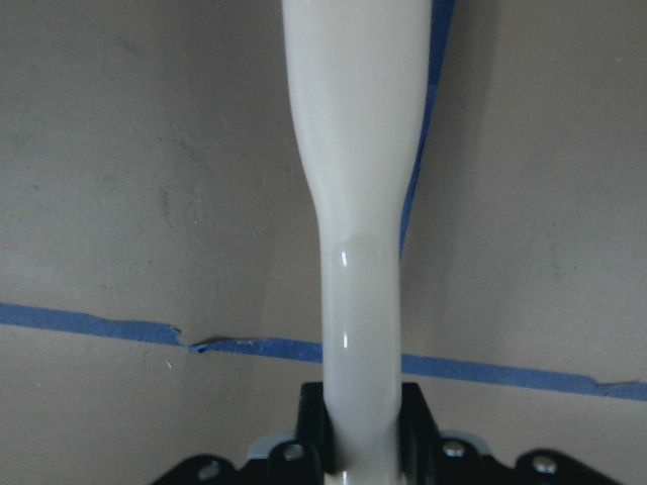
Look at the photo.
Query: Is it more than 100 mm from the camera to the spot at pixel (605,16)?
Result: yes
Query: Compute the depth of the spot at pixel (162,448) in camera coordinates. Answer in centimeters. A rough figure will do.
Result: 22
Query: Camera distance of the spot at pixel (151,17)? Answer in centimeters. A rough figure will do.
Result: 16
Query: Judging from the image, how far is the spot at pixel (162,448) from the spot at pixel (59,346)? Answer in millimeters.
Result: 68
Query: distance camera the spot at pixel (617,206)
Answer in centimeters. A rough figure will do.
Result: 19
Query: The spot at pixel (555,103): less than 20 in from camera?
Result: yes
